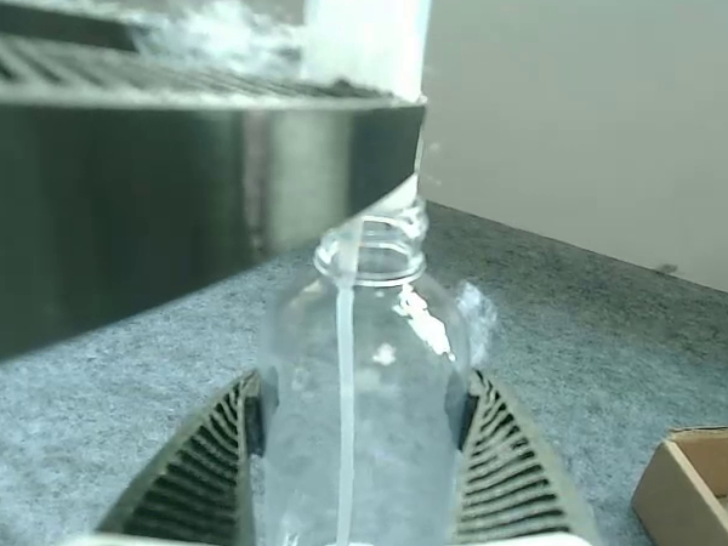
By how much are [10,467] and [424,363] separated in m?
0.201

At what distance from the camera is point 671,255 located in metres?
0.403

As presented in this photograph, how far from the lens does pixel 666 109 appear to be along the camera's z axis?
0.362 m

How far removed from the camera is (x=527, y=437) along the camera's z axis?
9.4cm

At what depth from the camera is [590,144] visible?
394 millimetres

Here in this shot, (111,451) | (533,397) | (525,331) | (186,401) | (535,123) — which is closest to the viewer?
(111,451)

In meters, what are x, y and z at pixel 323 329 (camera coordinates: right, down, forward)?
(-0.007, 0.010, 0.098)

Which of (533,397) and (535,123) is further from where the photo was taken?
(535,123)

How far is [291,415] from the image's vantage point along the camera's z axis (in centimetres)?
10.6

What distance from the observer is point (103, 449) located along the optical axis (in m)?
0.233

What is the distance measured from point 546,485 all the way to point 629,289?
1.120 ft

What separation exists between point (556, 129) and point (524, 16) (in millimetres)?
81

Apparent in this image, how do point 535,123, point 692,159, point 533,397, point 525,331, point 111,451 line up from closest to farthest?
1. point 111,451
2. point 533,397
3. point 525,331
4. point 692,159
5. point 535,123

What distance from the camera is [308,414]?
4.11 inches

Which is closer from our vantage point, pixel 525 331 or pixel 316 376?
pixel 316 376

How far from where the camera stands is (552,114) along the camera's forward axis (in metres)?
0.397

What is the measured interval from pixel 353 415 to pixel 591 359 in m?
0.252

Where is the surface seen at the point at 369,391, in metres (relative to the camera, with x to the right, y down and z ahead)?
(0.001, 0.022, 0.101)

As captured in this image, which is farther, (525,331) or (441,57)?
(441,57)

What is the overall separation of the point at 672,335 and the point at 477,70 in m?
0.229

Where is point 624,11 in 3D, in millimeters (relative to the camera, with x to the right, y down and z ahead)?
(166, -167, 348)

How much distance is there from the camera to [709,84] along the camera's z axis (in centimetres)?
34.4

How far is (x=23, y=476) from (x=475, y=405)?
0.648ft
